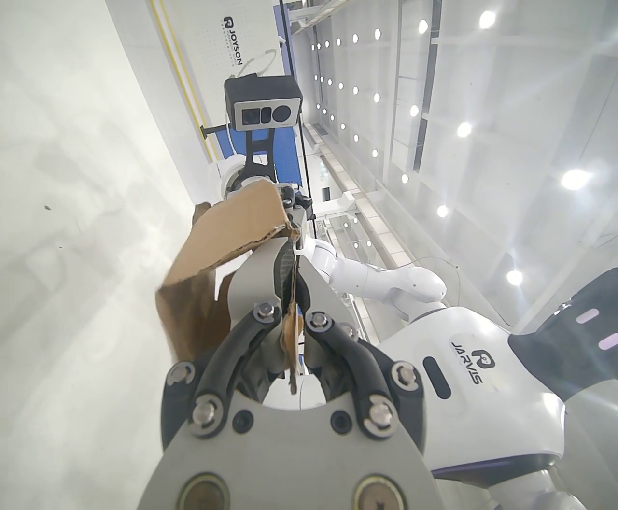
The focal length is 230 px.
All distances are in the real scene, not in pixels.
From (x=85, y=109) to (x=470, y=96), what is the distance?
5.231m

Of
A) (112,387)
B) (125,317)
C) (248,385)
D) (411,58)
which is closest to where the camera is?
(248,385)

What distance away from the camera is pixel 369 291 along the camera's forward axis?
1.902ft

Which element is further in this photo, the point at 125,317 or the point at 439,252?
the point at 439,252

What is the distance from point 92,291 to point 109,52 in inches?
15.86

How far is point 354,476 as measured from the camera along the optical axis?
0.047 meters

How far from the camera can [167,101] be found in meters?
1.908

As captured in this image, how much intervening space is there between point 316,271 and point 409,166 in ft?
20.649

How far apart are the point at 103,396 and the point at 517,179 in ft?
16.162

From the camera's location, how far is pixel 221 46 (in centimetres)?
215.3

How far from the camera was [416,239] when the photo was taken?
5.682 meters

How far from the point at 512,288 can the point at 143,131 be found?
5312 mm

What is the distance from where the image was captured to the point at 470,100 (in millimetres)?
3613

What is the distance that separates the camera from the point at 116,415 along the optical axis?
0.258 meters

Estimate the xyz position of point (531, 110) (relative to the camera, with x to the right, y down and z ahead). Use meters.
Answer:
(3.247, -2.041, 2.850)

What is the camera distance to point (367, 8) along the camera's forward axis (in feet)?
16.277

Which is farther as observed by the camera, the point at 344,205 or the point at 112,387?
the point at 344,205

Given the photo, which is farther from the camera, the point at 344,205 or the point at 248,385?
the point at 344,205

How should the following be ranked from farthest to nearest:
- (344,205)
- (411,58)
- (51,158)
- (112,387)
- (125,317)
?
(344,205) → (411,58) → (125,317) → (112,387) → (51,158)

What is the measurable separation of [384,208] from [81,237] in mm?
7095

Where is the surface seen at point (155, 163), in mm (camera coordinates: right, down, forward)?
(-284, -195, 457)

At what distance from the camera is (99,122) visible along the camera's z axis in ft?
1.040

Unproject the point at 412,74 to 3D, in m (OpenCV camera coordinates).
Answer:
(2.404, -3.790, 4.504)
